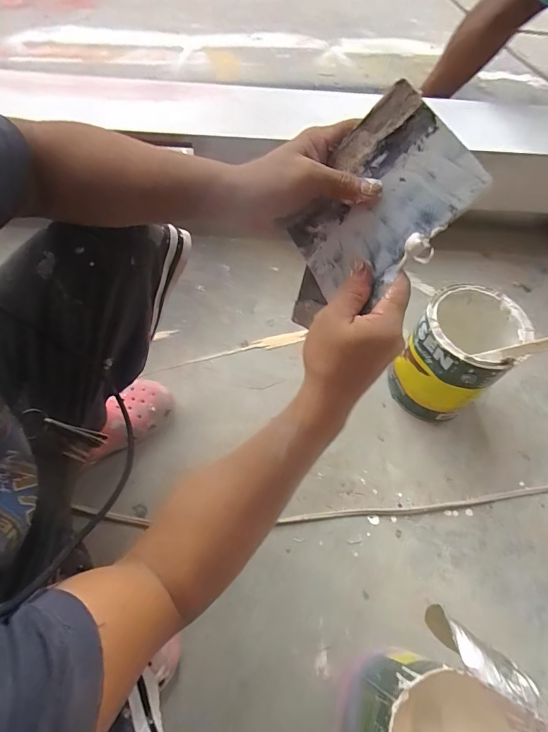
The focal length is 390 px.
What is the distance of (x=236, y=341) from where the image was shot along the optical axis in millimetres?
827

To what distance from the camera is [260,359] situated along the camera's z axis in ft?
2.658

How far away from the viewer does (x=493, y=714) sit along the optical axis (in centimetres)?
42.1

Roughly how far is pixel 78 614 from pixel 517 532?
69.9 cm

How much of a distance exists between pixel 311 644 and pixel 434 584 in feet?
0.701

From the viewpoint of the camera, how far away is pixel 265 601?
596mm

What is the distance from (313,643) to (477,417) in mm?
498

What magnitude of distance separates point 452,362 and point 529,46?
2.345m

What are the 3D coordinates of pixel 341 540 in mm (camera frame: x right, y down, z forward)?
(112, 287, 639)

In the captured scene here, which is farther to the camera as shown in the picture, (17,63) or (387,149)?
(17,63)

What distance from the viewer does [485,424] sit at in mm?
760

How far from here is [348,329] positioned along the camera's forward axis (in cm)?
29.1

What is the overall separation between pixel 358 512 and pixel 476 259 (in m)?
0.742

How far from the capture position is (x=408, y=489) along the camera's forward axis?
686mm

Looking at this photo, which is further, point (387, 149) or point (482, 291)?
point (482, 291)

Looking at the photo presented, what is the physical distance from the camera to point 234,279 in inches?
35.82

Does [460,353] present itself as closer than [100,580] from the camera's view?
No

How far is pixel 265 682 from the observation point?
0.545m

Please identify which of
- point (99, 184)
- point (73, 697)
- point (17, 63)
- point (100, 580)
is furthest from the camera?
point (17, 63)

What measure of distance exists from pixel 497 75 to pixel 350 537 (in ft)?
6.329

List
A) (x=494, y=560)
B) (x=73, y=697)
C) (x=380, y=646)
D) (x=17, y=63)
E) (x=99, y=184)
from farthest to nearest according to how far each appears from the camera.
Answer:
(x=17, y=63) > (x=494, y=560) > (x=380, y=646) > (x=99, y=184) > (x=73, y=697)

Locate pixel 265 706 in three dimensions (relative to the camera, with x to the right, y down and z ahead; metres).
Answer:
(-0.011, 0.465, 0.531)

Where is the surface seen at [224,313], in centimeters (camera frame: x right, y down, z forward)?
(-10.9, -11.8, 86.8)
